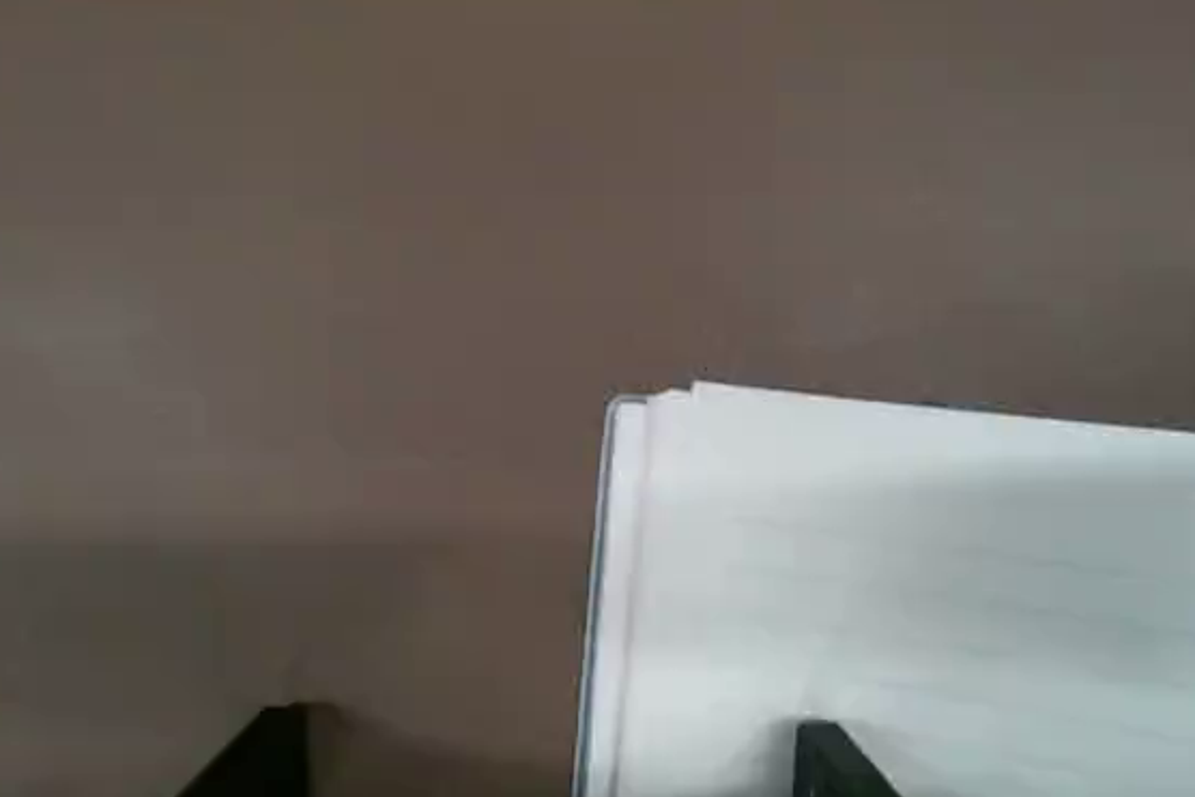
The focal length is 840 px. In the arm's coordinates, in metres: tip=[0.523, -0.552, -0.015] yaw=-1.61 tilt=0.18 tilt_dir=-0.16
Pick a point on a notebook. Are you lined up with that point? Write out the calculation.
Notebook: at (1037, 609)
Going straight down, the gripper lands at: (563, 718)
Offset right in the picture ≈ 0.079 m
Offset up in the picture ≈ 0.022 m
Picture right, in the arm's axes = (cos(yaw), sin(yaw)) = (cos(-1.61), sin(-1.61)) = (-0.039, -0.999)
Picture up, in the arm's axes = (-sin(yaw), cos(yaw)) = (0.999, -0.039)
Move = offset right · picture right + offset up · picture up = 0.079 · (-0.039, -0.999) + 0.022 · (0.999, -0.039) = (0.019, -0.080) m
New position = tip + move = (0.523, -0.552) + (0.019, -0.080) = (0.542, -0.632) m
Distance to move = √(0.019² + (-0.080)²) = 0.082 m
Lined up (within 0.02 m)? 0.082 ≥ 0.02, so no
